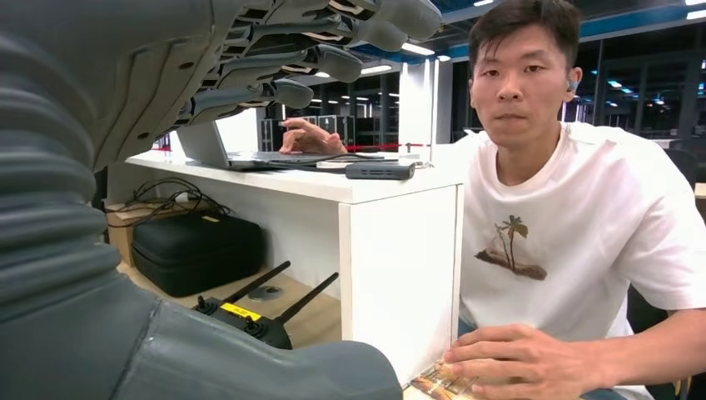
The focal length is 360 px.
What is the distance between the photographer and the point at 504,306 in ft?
2.392

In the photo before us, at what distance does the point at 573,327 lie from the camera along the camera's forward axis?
66.9cm

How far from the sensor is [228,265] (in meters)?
0.713

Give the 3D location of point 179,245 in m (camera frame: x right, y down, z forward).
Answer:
(-0.319, 0.077, 0.659)

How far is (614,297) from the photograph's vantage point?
2.059ft

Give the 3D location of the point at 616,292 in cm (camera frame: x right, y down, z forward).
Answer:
(46.1, 15.7, 62.4)

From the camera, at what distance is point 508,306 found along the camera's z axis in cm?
72.4

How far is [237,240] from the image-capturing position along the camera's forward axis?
0.728 m

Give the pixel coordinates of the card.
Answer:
(434,384)

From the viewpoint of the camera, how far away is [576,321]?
66.1 centimetres

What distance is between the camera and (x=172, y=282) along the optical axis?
0.647m
